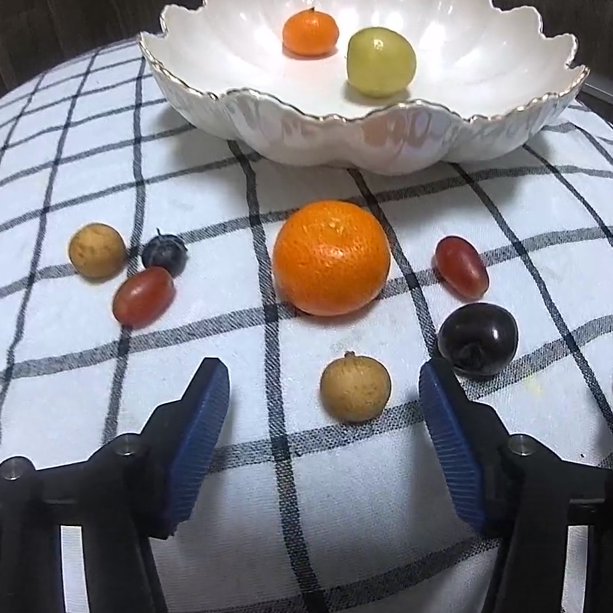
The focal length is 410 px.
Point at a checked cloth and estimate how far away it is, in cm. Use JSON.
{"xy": [326, 553], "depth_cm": 10.2}
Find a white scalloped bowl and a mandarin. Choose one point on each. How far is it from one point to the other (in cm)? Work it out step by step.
White scalloped bowl: pixel (493, 79), depth ≈ 26.6 cm
Mandarin: pixel (329, 251), depth ≈ 14.0 cm
Offset in the image plane ≈ 18.1 cm
Depth offset = 26.6 − 14.0 = 12.6 cm
Straight-line distance = √(offset in the image plane² + depth offset²) = √(18.1² + 12.6²) = 22.1 cm
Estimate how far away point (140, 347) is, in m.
0.150
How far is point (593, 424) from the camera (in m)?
0.122
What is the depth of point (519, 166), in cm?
22.1
